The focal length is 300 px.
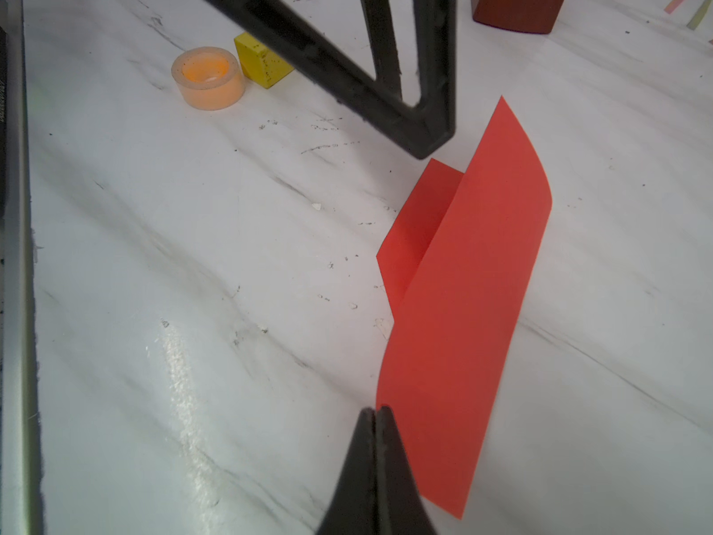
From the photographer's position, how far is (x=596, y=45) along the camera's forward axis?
0.317 meters

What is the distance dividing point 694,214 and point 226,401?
0.371 metres

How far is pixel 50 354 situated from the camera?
0.174 m

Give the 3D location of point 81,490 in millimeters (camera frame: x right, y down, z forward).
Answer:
(-128, 97, 152)

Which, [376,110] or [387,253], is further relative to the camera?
[387,253]

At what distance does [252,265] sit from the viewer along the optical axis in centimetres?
19.8

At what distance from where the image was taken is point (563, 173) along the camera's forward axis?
24.0cm

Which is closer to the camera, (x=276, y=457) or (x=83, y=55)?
(x=276, y=457)

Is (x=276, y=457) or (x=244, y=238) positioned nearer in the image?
(x=276, y=457)

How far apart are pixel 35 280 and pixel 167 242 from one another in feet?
0.238

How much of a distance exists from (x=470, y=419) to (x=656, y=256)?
195 mm

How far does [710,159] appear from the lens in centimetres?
25.5

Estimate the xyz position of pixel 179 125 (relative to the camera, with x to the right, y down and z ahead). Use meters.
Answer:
(-0.140, -0.106, 0.241)

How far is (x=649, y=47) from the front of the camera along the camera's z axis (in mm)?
323

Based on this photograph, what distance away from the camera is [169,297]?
188 mm

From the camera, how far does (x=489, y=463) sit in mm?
160

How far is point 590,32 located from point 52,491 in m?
0.579
